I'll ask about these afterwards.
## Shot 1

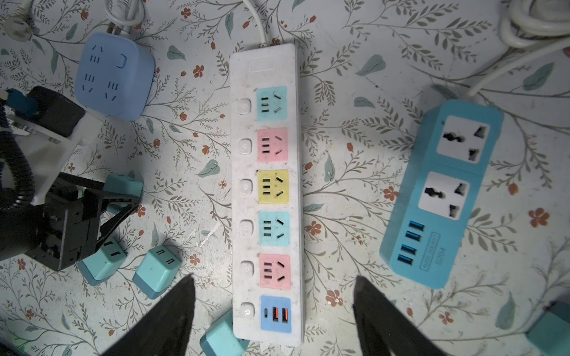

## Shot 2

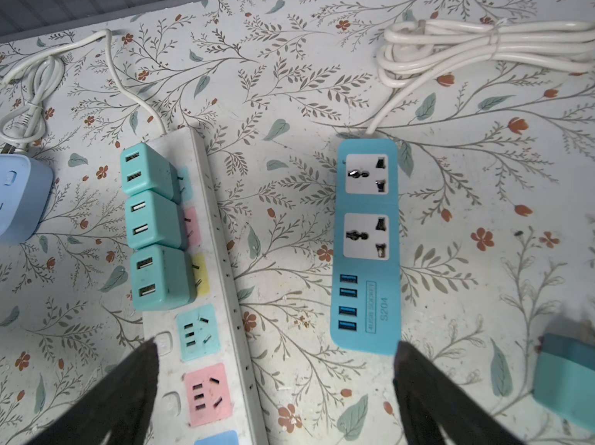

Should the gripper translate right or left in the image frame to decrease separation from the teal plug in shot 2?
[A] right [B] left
B
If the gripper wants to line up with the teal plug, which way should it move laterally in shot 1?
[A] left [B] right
A
